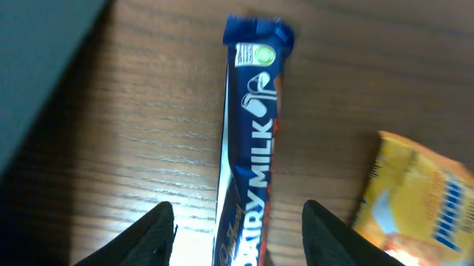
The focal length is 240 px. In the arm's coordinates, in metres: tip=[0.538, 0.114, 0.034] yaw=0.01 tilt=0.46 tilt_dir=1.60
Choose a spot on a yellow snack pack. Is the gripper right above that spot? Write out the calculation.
Yellow snack pack: at (418, 199)
Where the gripper would land: (235, 205)
Gap right in the image ≈ 0.084 m
Gap up in the image ≈ 0.004 m
Image right, in the arm's axes = (cos(yaw), sin(yaw)) = (cos(0.01), sin(0.01)) = (1.000, 0.010)
Image up, in the arm's axes = (-sin(yaw), cos(yaw)) = (-0.010, 1.000)
Move = gap right × image right + gap up × image up = 0.084 × (1.000, 0.010) + 0.004 × (-0.010, 1.000) = (0.084, 0.005) m
Target = tip + move = (0.538, 0.114) + (0.084, 0.005) = (0.622, 0.119) m
Length of the move = √(0.084² + 0.005²) = 0.084 m
Lined up (within 0.02 m)? 0.084 ≥ 0.02, so no
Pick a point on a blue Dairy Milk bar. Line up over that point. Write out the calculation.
Blue Dairy Milk bar: at (252, 148)
Where the gripper would land: (235, 205)
Gap right in the image ≈ 0.007 m
Gap up in the image ≈ 0.028 m
Image right, in the arm's axes = (cos(yaw), sin(yaw)) = (cos(0.01), sin(0.01)) = (1.000, 0.010)
Image up, in the arm's axes = (-sin(yaw), cos(yaw)) = (-0.010, 1.000)
Move = gap right × image right + gap up × image up = 0.007 × (1.000, 0.010) + 0.028 × (-0.010, 1.000) = (0.007, 0.028) m
Target = tip + move = (0.538, 0.114) + (0.007, 0.028) = (0.545, 0.142) m
Length of the move = √(0.007² + 0.028²) = 0.029 m
Lined up before the move (within 0.02 m)? 0.029 ≥ 0.02, so no
